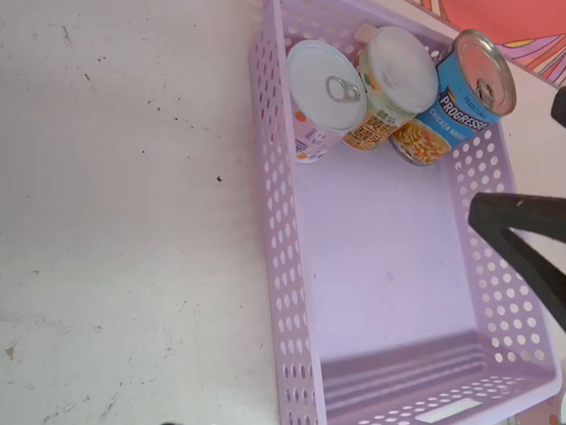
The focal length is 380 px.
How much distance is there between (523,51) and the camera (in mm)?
608

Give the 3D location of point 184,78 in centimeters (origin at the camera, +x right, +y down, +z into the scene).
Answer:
(-7.4, -9.9, 33.1)

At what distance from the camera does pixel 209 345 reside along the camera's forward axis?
0.899 feet

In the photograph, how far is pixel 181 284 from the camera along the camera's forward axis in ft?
0.921

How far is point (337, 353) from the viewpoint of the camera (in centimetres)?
30.5

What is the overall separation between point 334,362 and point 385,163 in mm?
200

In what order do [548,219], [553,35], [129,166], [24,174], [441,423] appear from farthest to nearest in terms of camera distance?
[553,35], [129,166], [24,174], [441,423], [548,219]

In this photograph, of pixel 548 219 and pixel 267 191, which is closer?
pixel 548 219

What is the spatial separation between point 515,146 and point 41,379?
1.918 feet

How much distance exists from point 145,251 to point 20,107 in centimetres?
11.1

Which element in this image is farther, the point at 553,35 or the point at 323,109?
the point at 553,35

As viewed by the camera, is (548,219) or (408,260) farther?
(408,260)

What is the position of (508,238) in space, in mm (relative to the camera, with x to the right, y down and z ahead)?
(105, 11, 156)

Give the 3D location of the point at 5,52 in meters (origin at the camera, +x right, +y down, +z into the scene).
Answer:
(-0.170, -0.094, 0.289)

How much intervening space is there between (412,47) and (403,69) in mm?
25

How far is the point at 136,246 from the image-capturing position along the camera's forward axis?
0.278 metres

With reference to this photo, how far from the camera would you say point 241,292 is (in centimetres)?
29.4

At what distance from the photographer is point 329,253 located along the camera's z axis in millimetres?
332

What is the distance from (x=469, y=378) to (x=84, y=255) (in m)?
0.334

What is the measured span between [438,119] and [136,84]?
0.261 metres

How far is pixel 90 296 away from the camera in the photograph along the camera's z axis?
0.854 feet

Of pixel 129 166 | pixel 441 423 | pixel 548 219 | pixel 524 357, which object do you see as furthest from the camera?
pixel 524 357

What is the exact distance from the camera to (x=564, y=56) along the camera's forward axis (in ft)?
2.012
